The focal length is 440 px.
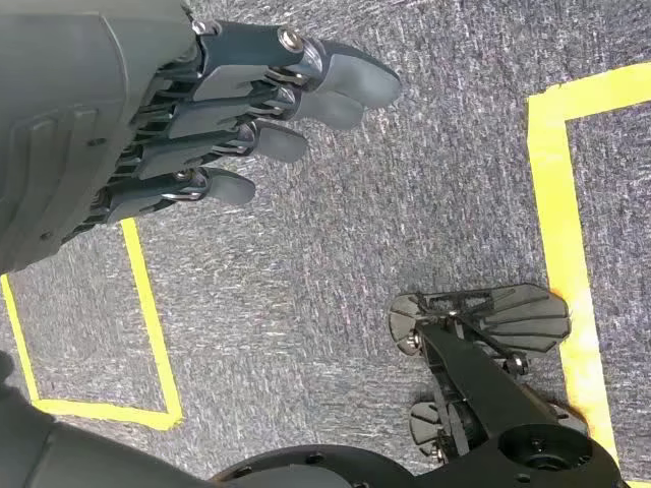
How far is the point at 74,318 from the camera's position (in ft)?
3.118

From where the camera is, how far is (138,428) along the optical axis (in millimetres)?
940

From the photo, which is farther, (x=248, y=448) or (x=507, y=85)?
(x=248, y=448)

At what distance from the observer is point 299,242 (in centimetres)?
69.8

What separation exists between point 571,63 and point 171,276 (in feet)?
2.291

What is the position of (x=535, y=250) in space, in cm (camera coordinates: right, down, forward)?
(26.4, 0.8, 57.1)

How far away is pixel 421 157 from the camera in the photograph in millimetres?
601

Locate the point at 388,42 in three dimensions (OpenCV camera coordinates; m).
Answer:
(0.082, -0.270, 0.588)

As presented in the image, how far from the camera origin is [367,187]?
63.8 cm

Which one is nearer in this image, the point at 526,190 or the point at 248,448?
the point at 526,190

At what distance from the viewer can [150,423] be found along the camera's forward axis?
3.027 feet

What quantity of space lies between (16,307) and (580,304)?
1182 millimetres

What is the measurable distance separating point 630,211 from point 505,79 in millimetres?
210

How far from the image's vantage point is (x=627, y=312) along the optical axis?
0.547 m

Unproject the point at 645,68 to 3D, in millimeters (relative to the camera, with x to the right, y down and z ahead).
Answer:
(344, -190, 494)

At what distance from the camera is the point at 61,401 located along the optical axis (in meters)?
1.034

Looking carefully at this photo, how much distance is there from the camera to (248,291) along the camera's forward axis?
75.5 centimetres

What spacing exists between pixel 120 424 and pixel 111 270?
0.367 metres

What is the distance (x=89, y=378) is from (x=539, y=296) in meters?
0.942

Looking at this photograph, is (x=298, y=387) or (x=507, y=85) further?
(x=298, y=387)

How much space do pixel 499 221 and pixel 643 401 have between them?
0.276 meters
